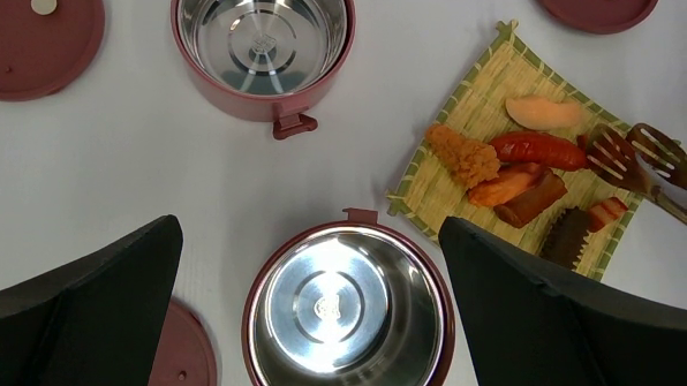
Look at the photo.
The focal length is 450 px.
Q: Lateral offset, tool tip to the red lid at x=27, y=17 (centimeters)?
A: left by 25.3 cm
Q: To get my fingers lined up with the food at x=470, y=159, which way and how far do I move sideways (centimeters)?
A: right by 13.0 cm
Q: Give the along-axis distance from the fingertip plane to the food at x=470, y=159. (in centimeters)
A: 17.6 cm
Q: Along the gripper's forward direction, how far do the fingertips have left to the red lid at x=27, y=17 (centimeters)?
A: 26.7 cm
